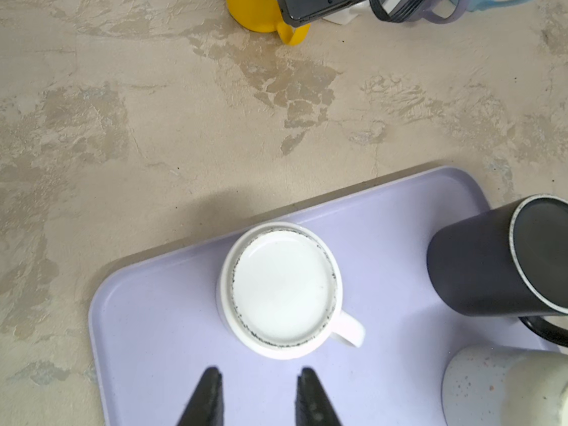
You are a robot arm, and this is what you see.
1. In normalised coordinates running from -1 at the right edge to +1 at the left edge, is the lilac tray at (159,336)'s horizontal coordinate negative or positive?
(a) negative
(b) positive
b
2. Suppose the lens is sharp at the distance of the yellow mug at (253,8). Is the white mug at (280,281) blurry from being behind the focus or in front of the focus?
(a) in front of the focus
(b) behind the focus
a
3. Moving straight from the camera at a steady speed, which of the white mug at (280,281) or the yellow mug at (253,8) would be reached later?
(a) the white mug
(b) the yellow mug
b
